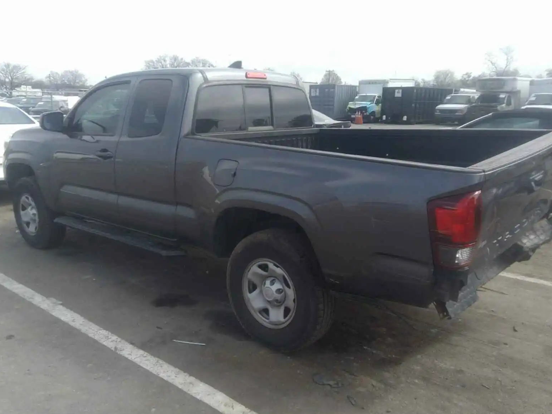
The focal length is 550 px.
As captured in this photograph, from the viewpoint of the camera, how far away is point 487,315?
449 cm

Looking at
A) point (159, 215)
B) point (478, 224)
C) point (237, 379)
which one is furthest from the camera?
point (159, 215)

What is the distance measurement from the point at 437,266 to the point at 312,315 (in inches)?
37.1

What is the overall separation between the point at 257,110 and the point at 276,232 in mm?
1712

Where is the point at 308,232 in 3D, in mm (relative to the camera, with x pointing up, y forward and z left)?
(-165, 3499, -208)

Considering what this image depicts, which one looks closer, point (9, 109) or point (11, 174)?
point (11, 174)

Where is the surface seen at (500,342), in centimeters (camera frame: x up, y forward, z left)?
(-99, 404, -164)

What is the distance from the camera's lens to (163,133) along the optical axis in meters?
4.47

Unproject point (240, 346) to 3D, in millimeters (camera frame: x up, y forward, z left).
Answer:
(-1019, 4008, 258)

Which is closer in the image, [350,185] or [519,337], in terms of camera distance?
[350,185]

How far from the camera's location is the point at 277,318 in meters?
3.87

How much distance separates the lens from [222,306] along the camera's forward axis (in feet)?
15.6

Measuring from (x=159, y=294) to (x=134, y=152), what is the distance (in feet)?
4.29

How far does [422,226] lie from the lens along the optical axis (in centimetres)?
304

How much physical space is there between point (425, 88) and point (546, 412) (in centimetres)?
3102

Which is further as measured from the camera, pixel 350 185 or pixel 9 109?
pixel 9 109

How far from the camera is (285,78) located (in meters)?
5.60

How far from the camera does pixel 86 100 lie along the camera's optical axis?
5479 mm

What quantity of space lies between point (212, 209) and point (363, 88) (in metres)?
39.8

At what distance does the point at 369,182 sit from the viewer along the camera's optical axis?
3.22 metres

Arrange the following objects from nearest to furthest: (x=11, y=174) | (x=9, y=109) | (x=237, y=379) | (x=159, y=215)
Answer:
(x=237, y=379), (x=159, y=215), (x=11, y=174), (x=9, y=109)

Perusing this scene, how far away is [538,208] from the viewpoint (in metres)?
4.03

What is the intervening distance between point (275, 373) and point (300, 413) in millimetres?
472
